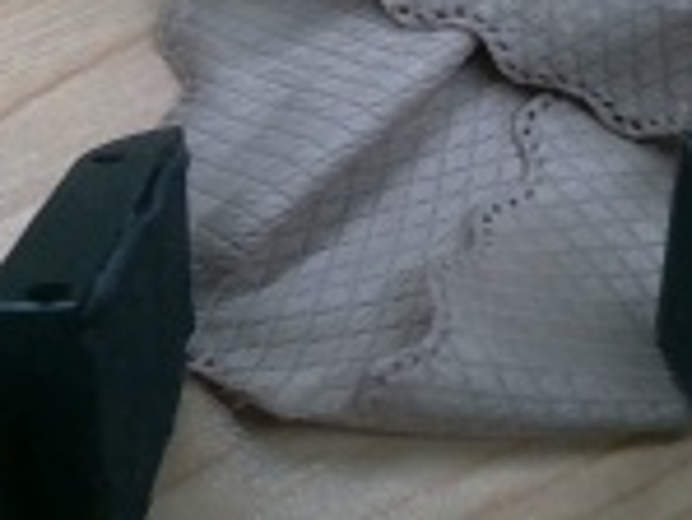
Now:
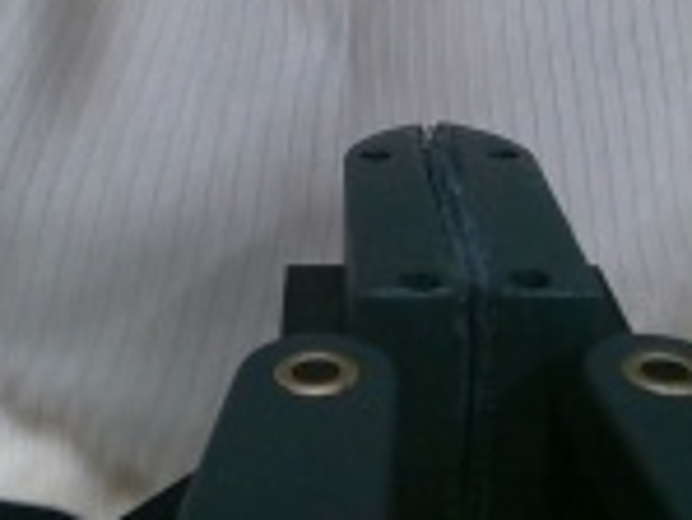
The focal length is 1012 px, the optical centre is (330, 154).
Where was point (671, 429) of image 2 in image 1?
on the gripper
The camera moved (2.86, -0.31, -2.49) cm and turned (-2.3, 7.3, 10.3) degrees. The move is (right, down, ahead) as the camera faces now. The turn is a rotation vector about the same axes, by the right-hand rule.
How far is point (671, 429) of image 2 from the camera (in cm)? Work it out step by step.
In image 1: it moves with the camera, so can't triangulate
Depth ≈ 6.6 cm
